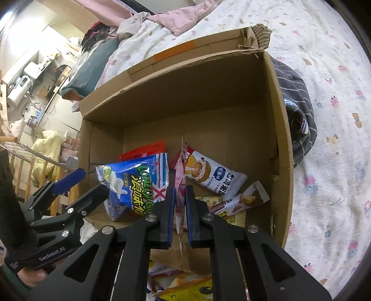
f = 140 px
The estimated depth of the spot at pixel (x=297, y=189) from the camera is 135 millimeters.
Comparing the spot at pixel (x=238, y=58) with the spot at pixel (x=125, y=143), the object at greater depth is the spot at pixel (x=125, y=143).
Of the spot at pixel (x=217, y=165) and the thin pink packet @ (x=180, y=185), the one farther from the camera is the spot at pixel (x=217, y=165).
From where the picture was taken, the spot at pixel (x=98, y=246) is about 53 millimeters away.
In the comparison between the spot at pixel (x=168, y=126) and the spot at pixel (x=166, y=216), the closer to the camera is the spot at pixel (x=166, y=216).
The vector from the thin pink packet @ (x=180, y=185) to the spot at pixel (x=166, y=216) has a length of 38 millimeters.
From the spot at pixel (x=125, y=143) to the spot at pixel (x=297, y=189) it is 317 millimeters.
